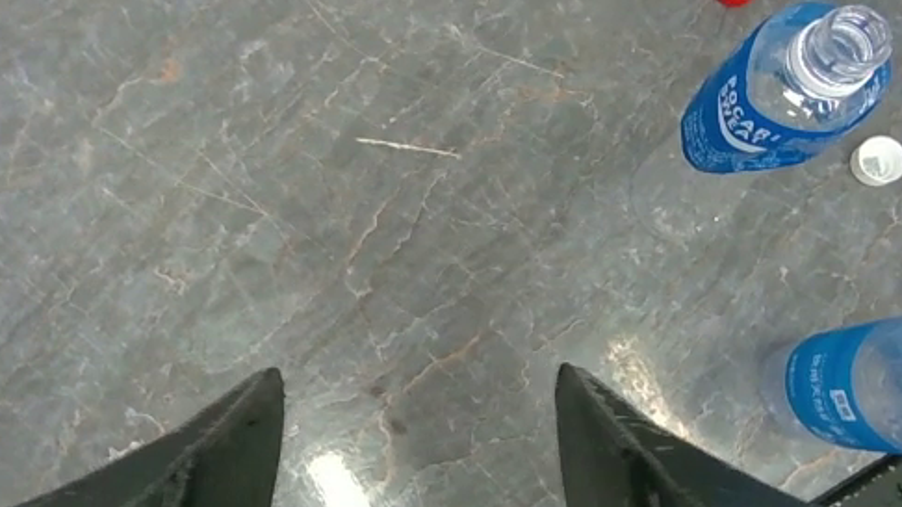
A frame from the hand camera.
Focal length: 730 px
how far is the blue-labelled bottle near (808,75) in front of gripper along the direction its pointing
(in inches) Digits only. 6.2
Which direction and how far sideways to align the fingertips with the blue-labelled bottle near (808,75), in inches? Digits only. Count left as positive. -5.9
